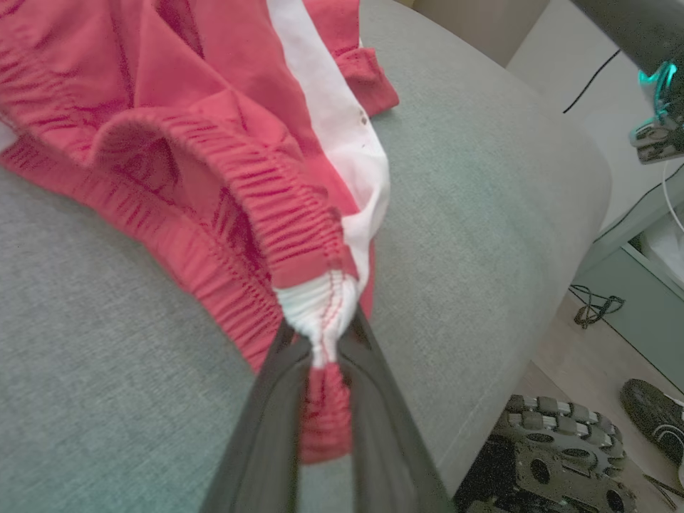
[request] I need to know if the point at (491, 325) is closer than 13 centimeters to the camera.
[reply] no
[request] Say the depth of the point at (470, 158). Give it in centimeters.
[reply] 29.9
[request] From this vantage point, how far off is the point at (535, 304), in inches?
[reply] 9.0
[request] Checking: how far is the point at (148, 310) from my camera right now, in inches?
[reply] 4.7
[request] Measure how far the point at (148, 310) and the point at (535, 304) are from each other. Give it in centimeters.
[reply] 22.4
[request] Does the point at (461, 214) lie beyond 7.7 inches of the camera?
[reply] yes
